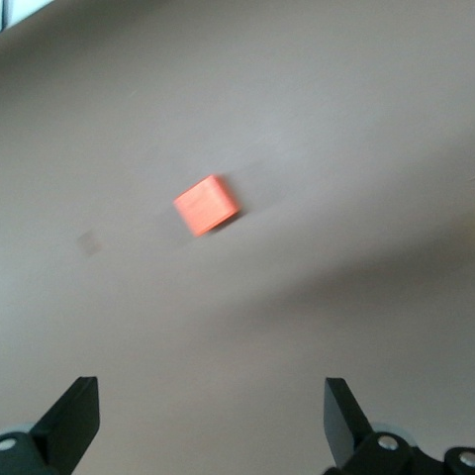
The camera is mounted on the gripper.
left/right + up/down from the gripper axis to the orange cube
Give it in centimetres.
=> left 2.3, up 8.0
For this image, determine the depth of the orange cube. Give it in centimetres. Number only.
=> 41.9
